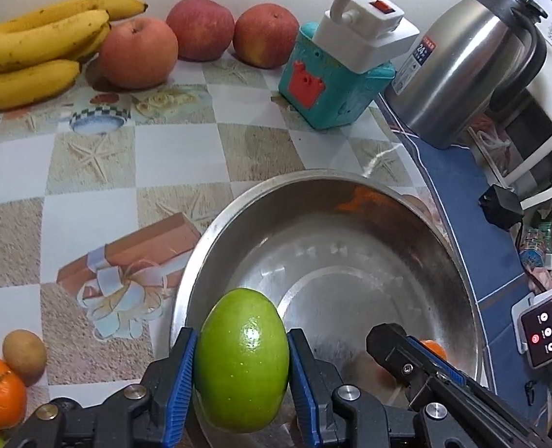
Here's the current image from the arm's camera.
depth check: the surface at (45, 177) vs the surface at (9, 273), which is farther
The surface at (45, 177)
depth check: the desk at (85, 187) vs the surface at (150, 117), which is farther
The surface at (150, 117)
depth check: the surface at (16, 129) vs the surface at (280, 433), which is farther
The surface at (16, 129)
